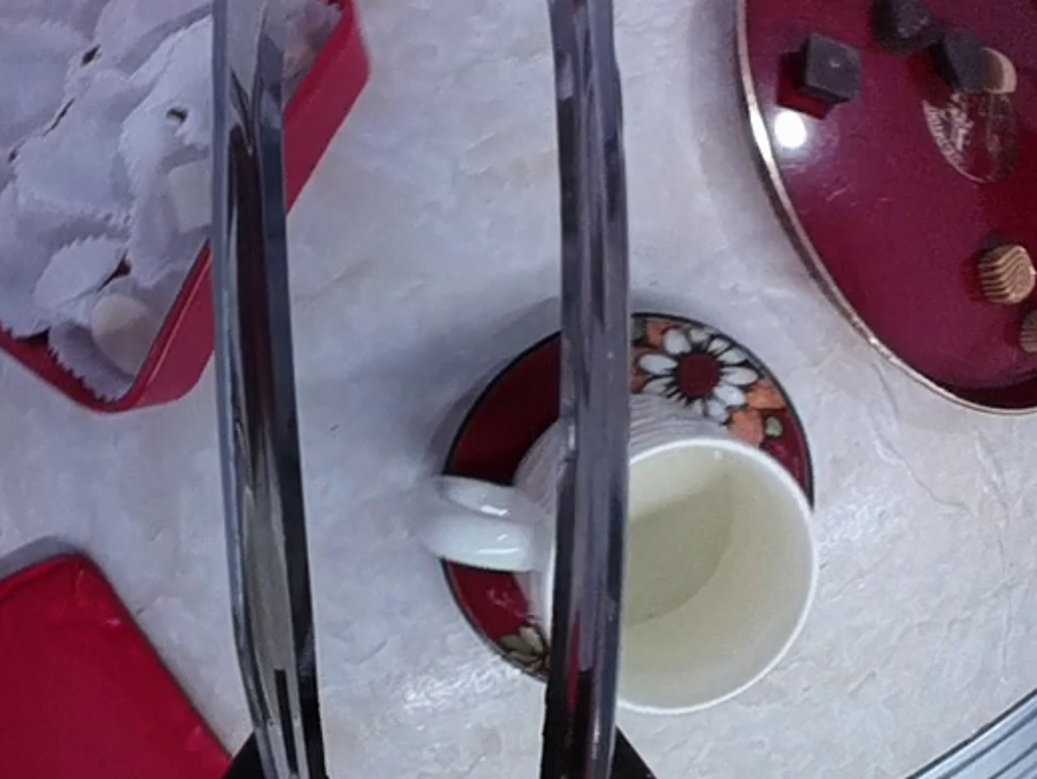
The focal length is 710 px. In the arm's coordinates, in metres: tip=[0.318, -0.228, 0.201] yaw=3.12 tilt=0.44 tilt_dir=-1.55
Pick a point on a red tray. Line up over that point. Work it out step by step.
Red tray: at (883, 247)
Where the gripper would land: (437, 529)
Error right in the picture: about 0.208 m
Error up in the picture: about 0.099 m
Picture right, in the arm's axes = (cos(yaw), sin(yaw)) = (cos(3.12), sin(3.12)) = (-1.000, 0.022)
Picture up, in the arm's axes = (-sin(yaw), cos(yaw)) = (-0.022, -1.000)
Move = error right * picture right + error up * picture up = 0.208 * (-1.000, 0.022) + 0.099 * (-0.022, -1.000) = (-0.210, -0.094) m
New position = tip + move = (0.318, -0.228) + (-0.210, -0.094) = (0.108, -0.322) m
Length of the move = sqrt((-0.210)^2 + (-0.094)^2) = 0.230 m
Lined up to begin with (within 0.02 m)? 0.230 >= 0.02, so no
